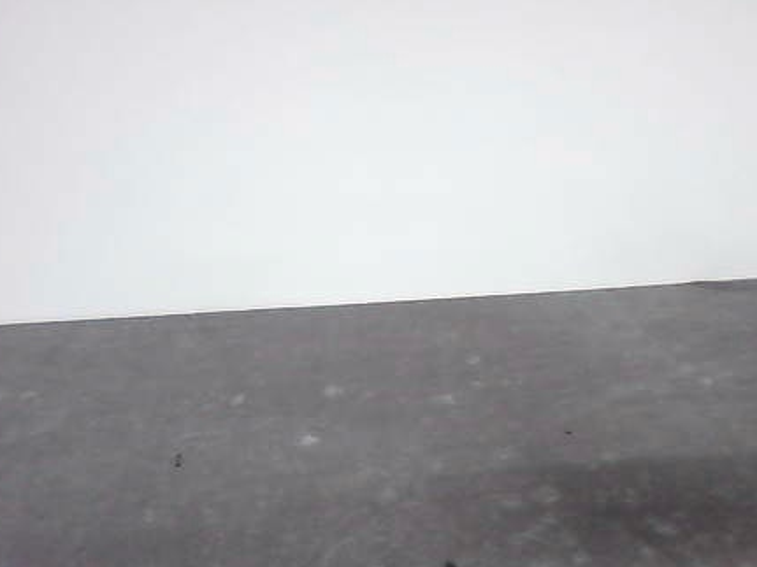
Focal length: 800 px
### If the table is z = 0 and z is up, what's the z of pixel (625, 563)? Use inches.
Its height is 0.0 inches.

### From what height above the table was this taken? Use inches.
The camera is at 9.0 inches.

